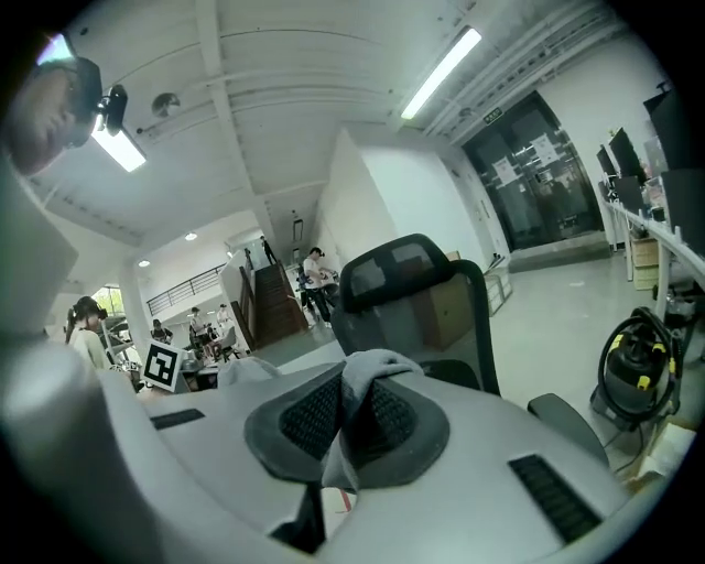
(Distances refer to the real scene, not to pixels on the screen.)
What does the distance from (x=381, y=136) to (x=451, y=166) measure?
62.26 inches

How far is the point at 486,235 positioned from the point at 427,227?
187.5 centimetres

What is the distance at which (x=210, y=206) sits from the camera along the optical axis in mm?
1931

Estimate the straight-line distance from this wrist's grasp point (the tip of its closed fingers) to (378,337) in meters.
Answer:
0.437

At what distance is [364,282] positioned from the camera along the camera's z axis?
1.676ft

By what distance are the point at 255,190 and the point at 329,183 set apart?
1.235 meters

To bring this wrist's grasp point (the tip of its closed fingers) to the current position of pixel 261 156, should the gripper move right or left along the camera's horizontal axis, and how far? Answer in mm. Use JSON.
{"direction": "left", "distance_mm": 1139}

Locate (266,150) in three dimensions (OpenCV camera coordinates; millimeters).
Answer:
(-1058, -1625, 1632)

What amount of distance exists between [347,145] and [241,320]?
4.201 m

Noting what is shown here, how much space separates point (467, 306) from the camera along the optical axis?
0.426m

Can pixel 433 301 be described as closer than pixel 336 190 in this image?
Yes

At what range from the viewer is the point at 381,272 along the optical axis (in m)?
0.493

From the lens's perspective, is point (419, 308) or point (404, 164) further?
point (404, 164)

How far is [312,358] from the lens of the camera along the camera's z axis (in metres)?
2.180

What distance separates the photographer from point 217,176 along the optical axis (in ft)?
5.222

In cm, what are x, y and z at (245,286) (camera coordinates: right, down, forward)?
(-368.4, 23.1, 523.8)

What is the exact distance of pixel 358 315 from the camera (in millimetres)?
533

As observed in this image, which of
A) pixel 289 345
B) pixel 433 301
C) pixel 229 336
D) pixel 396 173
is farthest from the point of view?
pixel 289 345

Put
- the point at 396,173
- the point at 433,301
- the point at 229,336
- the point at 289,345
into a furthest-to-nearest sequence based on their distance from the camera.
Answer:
1. the point at 289,345
2. the point at 229,336
3. the point at 396,173
4. the point at 433,301

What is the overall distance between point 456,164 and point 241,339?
6074mm

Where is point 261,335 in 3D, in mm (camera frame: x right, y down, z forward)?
(-2511, 1554, 4241)

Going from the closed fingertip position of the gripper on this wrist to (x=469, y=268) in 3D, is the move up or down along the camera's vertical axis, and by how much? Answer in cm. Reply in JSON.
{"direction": "up", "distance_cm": 8.8}

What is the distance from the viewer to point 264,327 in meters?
4.553

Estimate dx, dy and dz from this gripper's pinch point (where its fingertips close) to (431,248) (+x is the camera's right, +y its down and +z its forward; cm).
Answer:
(22.9, -14.1, 32.3)

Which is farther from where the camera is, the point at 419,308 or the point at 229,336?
the point at 229,336

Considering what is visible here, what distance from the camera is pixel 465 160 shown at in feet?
8.406

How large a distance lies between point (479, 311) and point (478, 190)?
11.718ft
